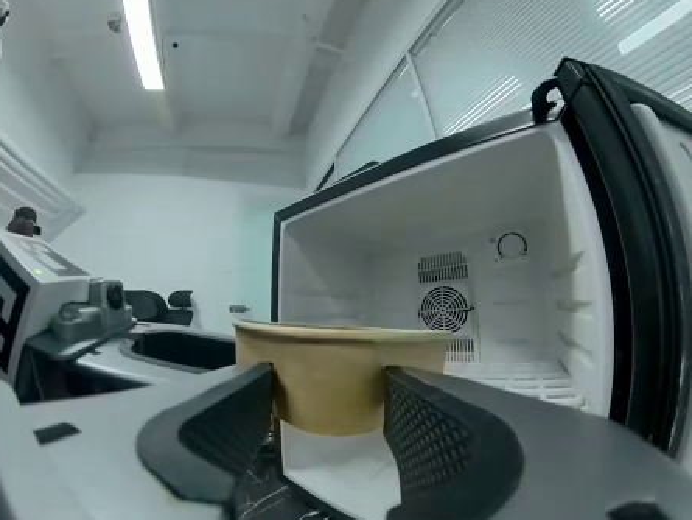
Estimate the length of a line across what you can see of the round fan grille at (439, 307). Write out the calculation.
Real size ≈ 8.2 cm
Edge pixels: (421, 301), (467, 317)
Size in pixels = √((467 - 421)² + (317 - 301)²) = 49 px
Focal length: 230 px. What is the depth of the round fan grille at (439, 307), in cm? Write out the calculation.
Distance = focal length × real size / size in pixels = 230 × 8.2 / 49 = 38.5 cm
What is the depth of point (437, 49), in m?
0.866
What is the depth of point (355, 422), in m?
0.094
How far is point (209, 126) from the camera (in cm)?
265.9
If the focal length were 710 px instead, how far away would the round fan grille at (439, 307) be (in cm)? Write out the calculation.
Distance = focal length × real size / size in pixels = 710 × 8.2 / 49 = 118.8 cm
